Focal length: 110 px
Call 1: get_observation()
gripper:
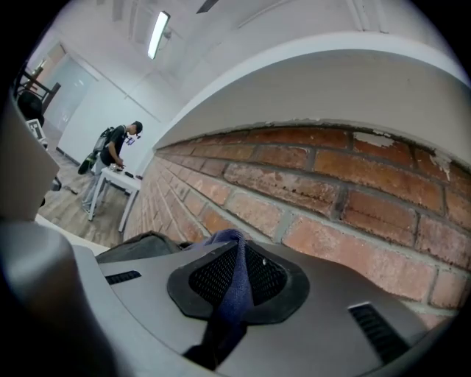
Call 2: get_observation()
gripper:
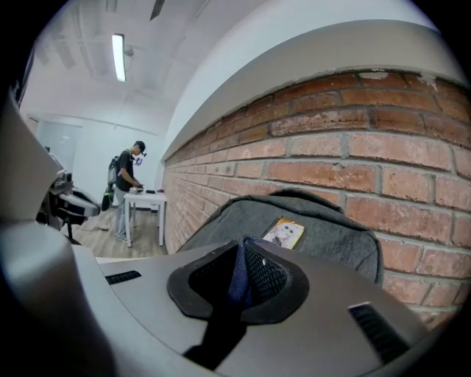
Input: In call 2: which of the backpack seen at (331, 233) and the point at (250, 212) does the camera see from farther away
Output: point at (250, 212)
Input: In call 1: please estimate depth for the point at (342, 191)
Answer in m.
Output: 0.117
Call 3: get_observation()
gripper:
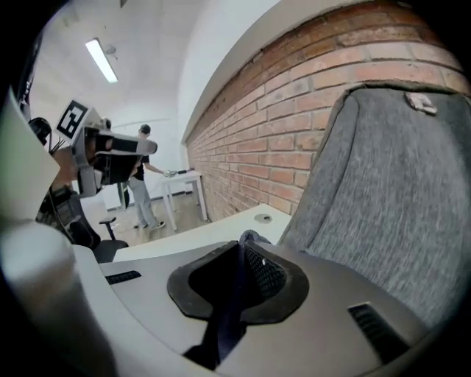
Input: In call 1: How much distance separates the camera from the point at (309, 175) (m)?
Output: 0.153
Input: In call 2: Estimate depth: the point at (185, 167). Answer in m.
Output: 0.882
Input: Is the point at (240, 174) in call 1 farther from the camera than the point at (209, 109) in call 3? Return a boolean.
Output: false
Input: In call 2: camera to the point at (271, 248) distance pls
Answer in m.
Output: 0.089
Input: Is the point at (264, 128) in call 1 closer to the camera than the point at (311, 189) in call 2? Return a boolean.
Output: false
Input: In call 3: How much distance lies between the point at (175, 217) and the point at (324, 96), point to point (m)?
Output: 2.361
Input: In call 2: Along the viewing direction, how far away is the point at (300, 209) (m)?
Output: 0.150
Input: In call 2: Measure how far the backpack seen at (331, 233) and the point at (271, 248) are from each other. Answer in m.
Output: 0.079
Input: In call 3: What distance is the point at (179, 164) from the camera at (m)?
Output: 2.771
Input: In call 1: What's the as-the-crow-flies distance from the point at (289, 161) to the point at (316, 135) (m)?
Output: 0.075
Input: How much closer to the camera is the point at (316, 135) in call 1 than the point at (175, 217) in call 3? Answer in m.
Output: 1.720
